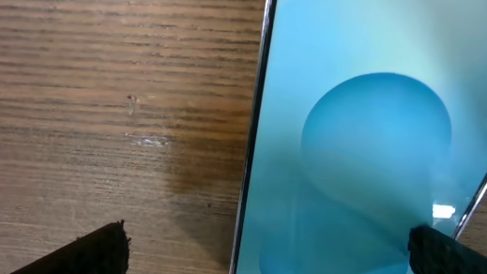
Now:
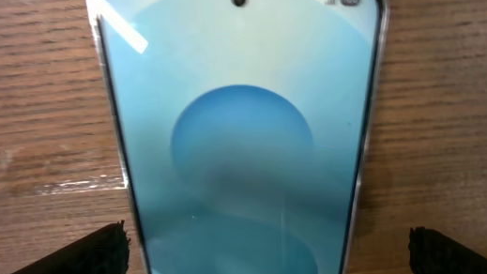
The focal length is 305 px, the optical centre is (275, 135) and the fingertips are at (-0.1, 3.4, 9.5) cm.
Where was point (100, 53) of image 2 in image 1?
[266, 22]
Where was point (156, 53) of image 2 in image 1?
[320, 28]
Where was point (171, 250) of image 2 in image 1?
[266, 229]
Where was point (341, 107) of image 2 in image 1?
out of view
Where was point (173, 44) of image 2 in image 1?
[340, 21]
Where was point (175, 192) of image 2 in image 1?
[290, 174]
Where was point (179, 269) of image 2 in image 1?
[269, 251]
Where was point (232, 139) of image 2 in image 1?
[366, 128]
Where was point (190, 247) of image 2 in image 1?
[287, 231]
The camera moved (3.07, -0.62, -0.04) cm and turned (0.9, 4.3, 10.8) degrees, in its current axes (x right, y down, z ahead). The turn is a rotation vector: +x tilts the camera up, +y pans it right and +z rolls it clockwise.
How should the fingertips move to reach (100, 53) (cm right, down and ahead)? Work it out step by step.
Same point in image 1: (266, 22)
Lens distortion: small
Without the rotation = (266, 22) rotated by (-0.9, -4.3, -10.8) degrees = (223, 32)
Disparity in x = 223 - 100 = 123 px
Pixels from centre = 223 - 275 = -52 px
Depth = (focal length * move right - pixels from centre * move ahead) / disparity = (305 * 3.07 - (-52) * (-0.04)) / 123 = (936.35 - 2.08) / 123 = 934.27 / 123 = 7.6 cm
Right of the camera = (x - centre x) * depth / focal length = (100 - 275) * 7.6 / 305 = -4.4 cm
Down from the camera = (y - centre y) * depth / focal length = (53 - 135) * 7.6 / 305 = -2.0 cm
From the fingertips = (right, down, depth) - fingertips = (-4.4, -2.0, 7.6) - (-0.1, 3.4, 9.5) = (-4.3, -5.4, -1.9) cm
Is that point where the fingertips would close? no
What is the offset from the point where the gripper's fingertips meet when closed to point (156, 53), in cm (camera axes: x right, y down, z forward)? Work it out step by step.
Same point in image 1: (320, 28)
Lens distortion: small
Without the rotation = (320, 28) rotated by (-0.9, -4.3, -10.8) degrees = (277, 30)
Disparity in x = 277 - 156 = 121 px
Pixels from centre = 277 - 275 = 2 px
Depth = (focal length * move right - pixels from centre * move ahead) / disparity = (305 * 3.07 - 2 * (-0.04)) / 121 = (936.35 - (-0.08)) / 121 = 936.43 / 121 = 7.7 cm
Right of the camera = (x - centre x) * depth / focal length = (156 - 275) * 7.7 / 305 = -3.0 cm
Down from the camera = (y - centre y) * depth / focal length = (53 - 135) * 7.7 / 305 = -2.1 cm
From the fingertips = (right, down, depth) - fingertips = (-3.0, -2.1, 7.7) - (-0.1, 3.4, 9.5) = (-2.9, -5.5, -1.8) cm
Is that point where the fingertips would close? no
